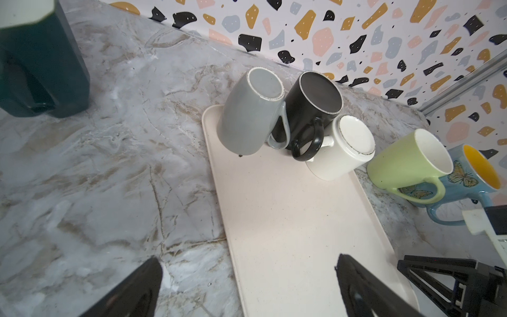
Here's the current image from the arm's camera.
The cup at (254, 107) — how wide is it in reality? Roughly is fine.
3 inches, roughly.

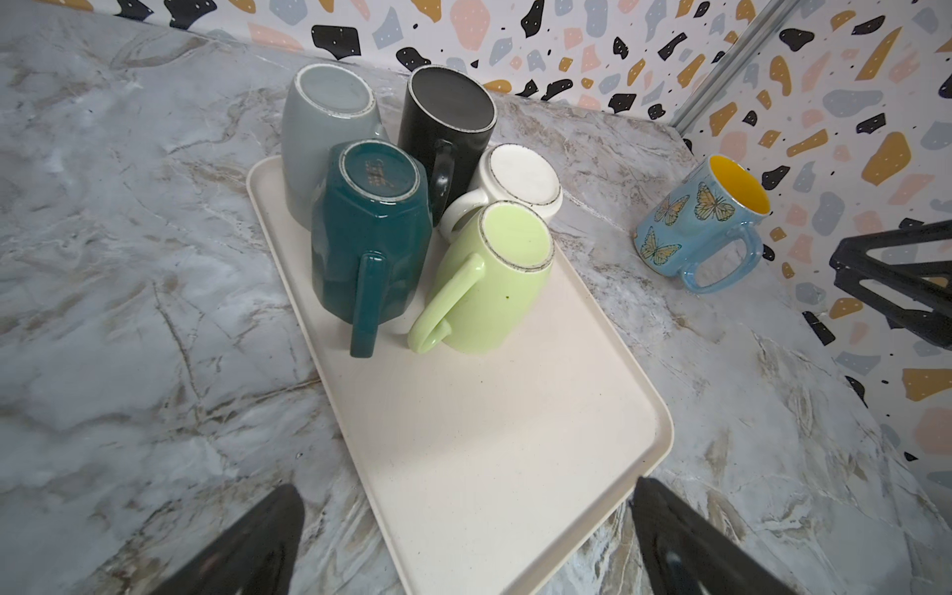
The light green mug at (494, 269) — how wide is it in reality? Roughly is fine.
3 inches, roughly.

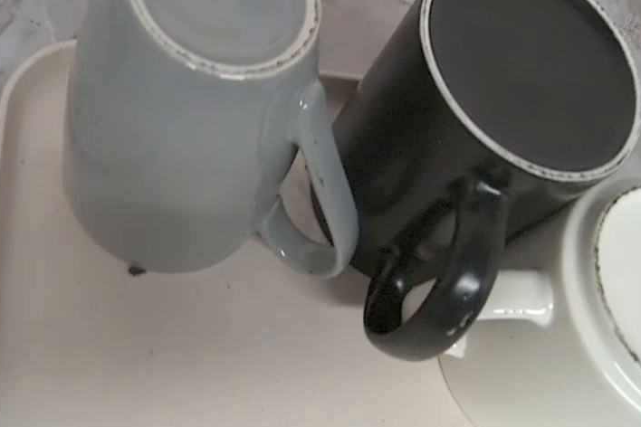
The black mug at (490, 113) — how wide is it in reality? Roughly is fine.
3 inches, roughly.

